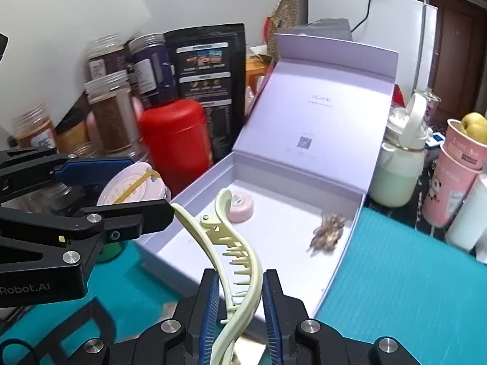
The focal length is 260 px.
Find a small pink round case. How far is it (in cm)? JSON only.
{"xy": [239, 208], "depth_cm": 36.5}
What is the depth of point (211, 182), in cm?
39.5
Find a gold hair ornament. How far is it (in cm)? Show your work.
Position in the image: (327, 233)
Endpoints: (322, 252), (333, 214)
Size in the image = sqrt((333 - 322)**2 + (252 - 214)**2) = 40 px
Physical size ~ 5.1 cm
Distance = focal length * physical size / size in the image = 260 * 5.1 / 40 = 33.1 cm
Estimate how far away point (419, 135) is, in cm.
30.5
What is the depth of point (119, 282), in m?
0.305
